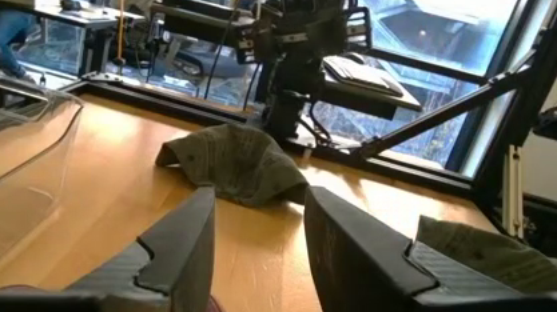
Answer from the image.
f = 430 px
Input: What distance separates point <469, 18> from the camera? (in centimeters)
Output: 349.1 centimeters
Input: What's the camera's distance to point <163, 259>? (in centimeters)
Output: 6.6 centimeters
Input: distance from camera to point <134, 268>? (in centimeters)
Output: 6.2 centimeters
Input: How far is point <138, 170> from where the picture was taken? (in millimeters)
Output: 549 millimeters
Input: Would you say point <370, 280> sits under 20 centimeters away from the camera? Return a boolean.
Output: true
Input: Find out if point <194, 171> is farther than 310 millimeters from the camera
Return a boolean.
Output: true
